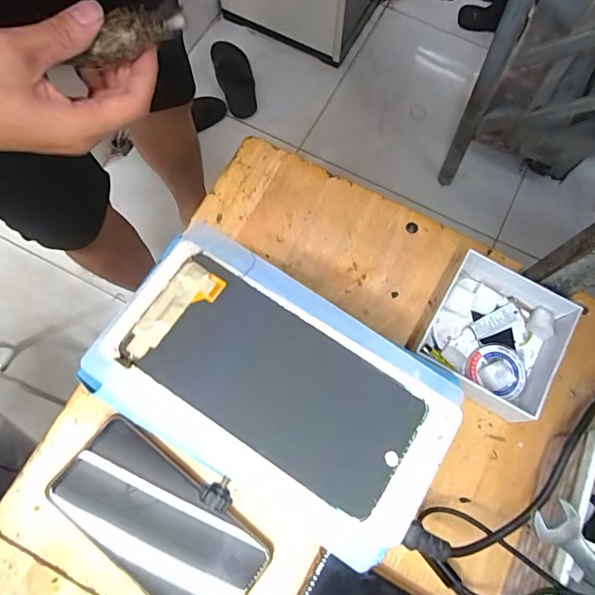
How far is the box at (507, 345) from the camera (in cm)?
37.3
